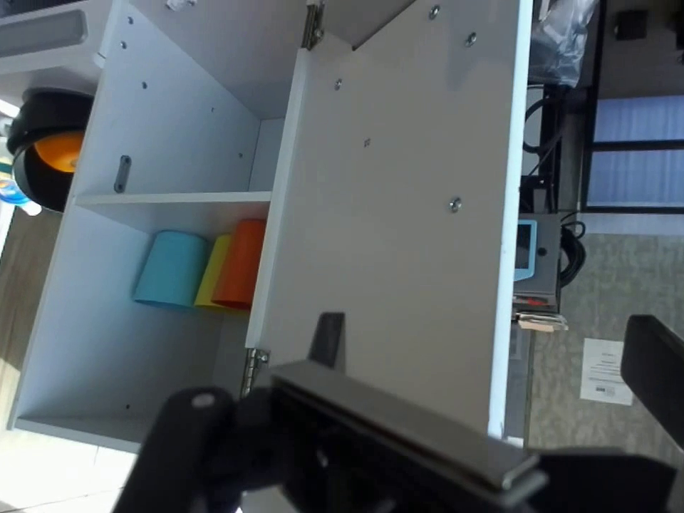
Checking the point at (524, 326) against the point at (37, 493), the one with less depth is the point at (524, 326).
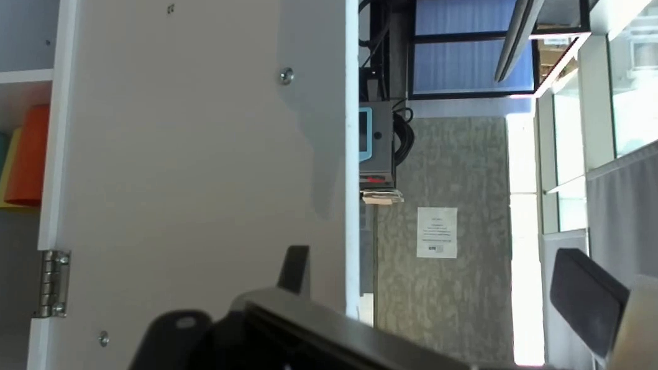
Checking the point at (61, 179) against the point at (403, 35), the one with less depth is the point at (61, 179).
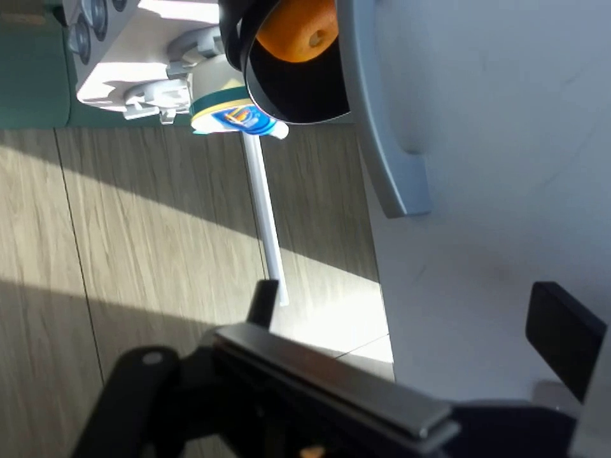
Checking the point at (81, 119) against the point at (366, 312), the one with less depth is the point at (81, 119).
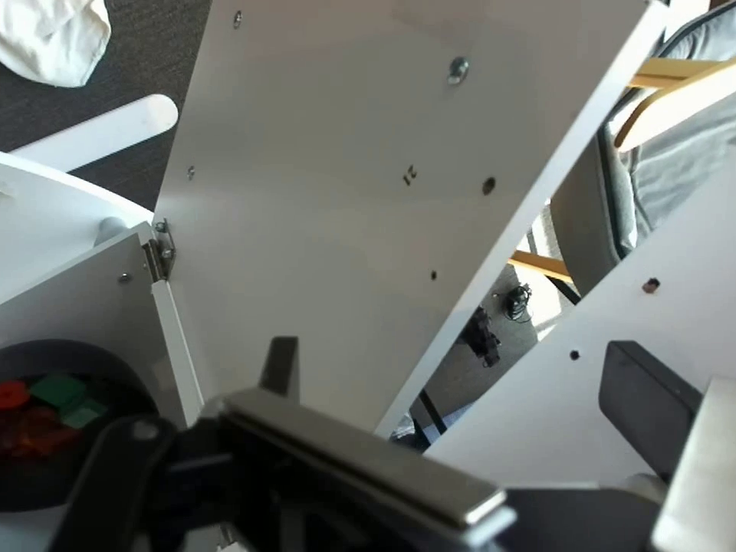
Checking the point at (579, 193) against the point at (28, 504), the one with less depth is the point at (28, 504).
